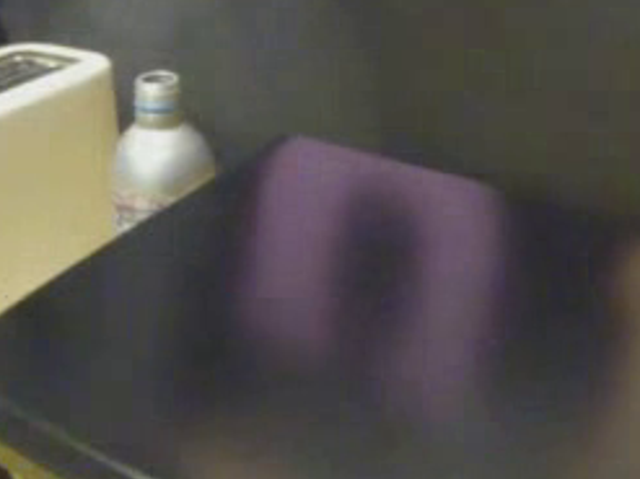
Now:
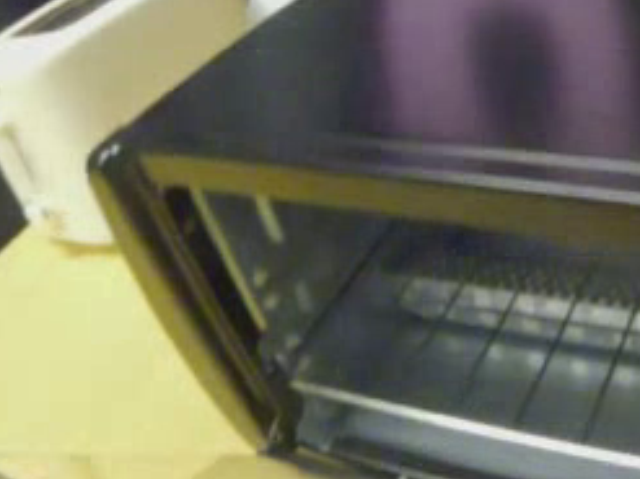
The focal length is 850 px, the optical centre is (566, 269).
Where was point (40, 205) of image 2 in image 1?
out of view
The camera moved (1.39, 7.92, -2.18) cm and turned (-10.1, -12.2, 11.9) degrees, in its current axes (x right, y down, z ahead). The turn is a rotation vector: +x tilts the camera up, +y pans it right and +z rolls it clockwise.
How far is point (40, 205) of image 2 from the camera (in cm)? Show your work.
Same point in image 1: out of view, so can't triangulate
Depth by eye ≈ 50.0 cm
